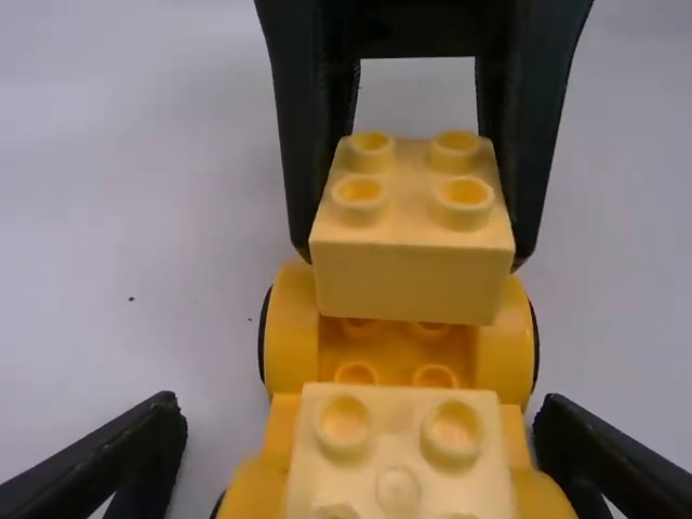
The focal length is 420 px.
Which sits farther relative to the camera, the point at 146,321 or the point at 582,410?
the point at 146,321

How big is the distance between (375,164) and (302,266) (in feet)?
0.11

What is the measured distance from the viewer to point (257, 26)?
11.67 inches

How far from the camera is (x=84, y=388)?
0.11 meters

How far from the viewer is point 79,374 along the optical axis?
0.12m

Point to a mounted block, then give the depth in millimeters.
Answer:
(395,433), 65 millimeters

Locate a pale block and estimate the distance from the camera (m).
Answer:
(412, 287), 0.074 m

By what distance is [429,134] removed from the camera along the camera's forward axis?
0.20 metres

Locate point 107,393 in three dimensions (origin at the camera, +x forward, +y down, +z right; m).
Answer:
(0.112, 0.035, -0.066)

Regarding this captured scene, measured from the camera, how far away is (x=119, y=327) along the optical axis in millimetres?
127

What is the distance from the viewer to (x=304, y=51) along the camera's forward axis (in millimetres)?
74

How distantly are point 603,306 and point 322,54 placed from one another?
109mm

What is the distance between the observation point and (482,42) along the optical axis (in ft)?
0.41

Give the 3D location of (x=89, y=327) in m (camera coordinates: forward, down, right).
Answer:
(0.127, 0.019, -0.081)

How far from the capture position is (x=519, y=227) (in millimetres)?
72

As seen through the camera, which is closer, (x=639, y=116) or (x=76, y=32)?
(x=639, y=116)

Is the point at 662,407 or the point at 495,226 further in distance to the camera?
the point at 662,407

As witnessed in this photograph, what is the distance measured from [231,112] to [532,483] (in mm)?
207

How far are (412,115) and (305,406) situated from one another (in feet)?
0.57
